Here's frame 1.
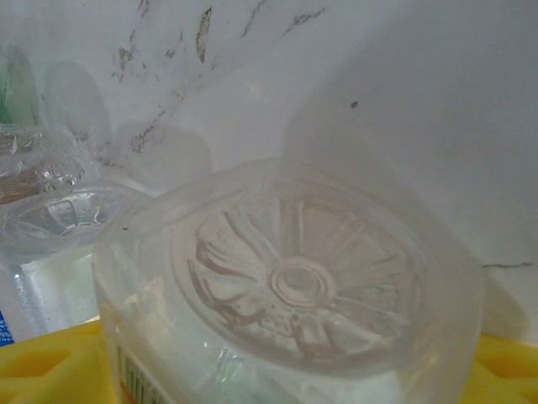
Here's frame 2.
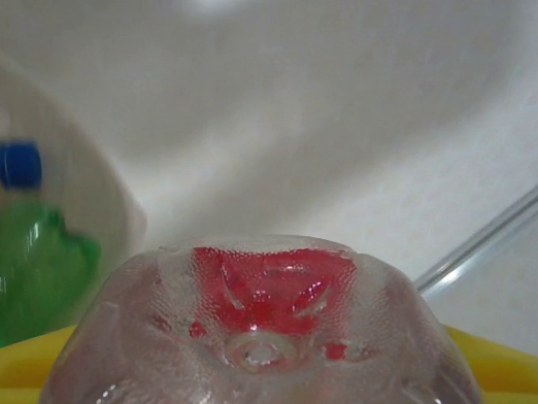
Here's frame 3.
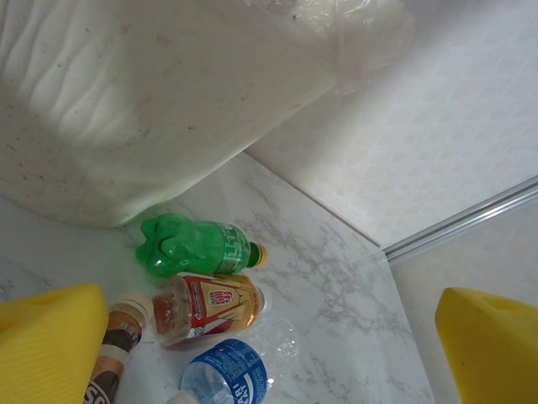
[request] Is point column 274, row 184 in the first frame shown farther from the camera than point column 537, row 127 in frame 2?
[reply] No.
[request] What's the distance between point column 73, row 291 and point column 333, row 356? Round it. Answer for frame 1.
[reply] About 8 centimeters.
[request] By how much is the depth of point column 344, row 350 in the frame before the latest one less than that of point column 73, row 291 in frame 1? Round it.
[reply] 4 centimeters.
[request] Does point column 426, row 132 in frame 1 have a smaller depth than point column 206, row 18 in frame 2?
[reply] Yes.
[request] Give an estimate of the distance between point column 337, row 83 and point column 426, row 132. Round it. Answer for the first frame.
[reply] About 2 centimeters.
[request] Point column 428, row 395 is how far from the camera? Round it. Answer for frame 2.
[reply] About 6 centimeters.
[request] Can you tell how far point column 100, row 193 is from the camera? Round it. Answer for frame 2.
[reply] About 26 centimeters.
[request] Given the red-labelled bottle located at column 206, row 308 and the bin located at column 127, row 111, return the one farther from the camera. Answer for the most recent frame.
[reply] The red-labelled bottle.
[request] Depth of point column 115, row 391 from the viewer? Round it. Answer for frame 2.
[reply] About 6 centimeters.
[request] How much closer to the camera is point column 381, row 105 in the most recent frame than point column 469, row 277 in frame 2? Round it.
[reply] 21 centimeters.
